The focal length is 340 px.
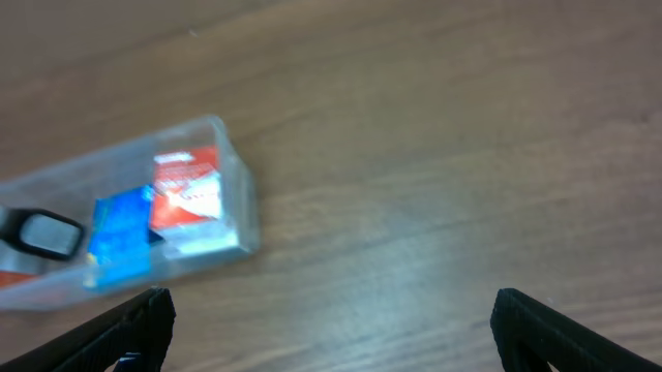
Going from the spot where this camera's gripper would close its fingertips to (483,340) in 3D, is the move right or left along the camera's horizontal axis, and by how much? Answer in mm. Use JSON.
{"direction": "right", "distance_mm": 136}

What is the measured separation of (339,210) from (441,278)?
12.7 cm

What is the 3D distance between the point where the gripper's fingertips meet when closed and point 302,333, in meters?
0.261

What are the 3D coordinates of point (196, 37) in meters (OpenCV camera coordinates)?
(-0.234, -0.261, 0.592)

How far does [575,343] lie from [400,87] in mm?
408

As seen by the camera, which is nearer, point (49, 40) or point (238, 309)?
point (238, 309)

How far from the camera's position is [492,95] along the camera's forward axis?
0.398 meters

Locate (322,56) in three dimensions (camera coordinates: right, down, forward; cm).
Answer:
(-0.8, -18.9, 49.4)

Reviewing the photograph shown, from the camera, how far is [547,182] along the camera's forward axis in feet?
1.110

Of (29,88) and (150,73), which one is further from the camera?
(29,88)

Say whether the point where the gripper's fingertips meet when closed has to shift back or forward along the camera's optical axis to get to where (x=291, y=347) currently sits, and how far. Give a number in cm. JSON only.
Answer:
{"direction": "forward", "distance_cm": 23.1}

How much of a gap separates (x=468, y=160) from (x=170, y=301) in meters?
0.343

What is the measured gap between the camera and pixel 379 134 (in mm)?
411

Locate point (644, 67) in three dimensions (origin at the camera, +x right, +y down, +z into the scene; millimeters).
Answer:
(350, -129, 368)

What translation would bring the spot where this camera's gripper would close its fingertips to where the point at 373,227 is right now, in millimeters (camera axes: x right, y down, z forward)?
(49, 12, 265)

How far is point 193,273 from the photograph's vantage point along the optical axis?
38.7 centimetres

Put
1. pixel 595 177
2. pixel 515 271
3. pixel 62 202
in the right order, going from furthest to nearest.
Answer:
pixel 62 202, pixel 595 177, pixel 515 271

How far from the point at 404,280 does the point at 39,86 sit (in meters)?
0.757

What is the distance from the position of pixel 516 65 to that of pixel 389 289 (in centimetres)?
31.3

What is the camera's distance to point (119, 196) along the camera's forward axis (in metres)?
0.420

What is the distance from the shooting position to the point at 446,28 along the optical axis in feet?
1.515

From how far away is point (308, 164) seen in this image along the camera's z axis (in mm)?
415

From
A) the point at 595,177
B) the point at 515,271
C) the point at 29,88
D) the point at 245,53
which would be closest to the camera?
the point at 515,271

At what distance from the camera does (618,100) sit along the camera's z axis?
358 mm

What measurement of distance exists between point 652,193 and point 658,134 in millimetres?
68

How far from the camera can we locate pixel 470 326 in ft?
0.981

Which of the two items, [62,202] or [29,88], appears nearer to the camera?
[62,202]
